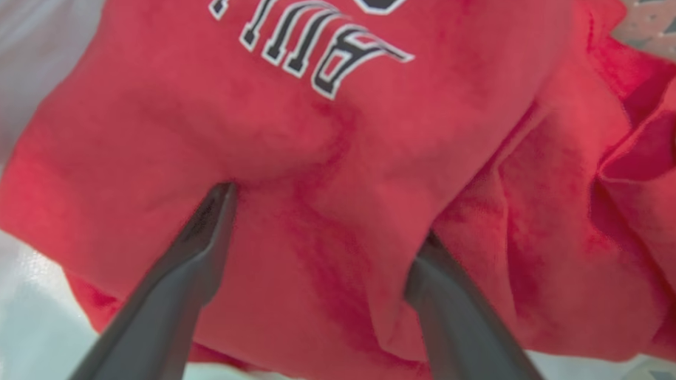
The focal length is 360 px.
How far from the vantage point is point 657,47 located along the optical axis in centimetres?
12.3

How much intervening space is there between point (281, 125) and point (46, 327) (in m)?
0.110

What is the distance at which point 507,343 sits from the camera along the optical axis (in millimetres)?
68

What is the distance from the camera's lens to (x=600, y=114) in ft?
0.334

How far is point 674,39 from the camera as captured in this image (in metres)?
0.118

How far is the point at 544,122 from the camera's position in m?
0.097

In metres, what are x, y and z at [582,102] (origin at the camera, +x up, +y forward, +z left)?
(0.023, 0.099, -0.064)

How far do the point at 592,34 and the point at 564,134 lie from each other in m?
0.044

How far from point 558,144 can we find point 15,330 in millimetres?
174

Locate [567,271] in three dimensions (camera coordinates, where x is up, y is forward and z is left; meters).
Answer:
(-0.023, 0.107, -0.064)

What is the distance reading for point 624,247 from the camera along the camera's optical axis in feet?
0.355

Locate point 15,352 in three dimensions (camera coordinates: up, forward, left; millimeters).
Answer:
(-54, 107, 106)

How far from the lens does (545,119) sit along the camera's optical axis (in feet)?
0.317

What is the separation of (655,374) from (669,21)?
0.120m

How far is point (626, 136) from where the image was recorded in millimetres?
104

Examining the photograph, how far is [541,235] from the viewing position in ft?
0.348

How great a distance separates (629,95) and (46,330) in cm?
20.5

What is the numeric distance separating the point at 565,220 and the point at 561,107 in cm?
3.1
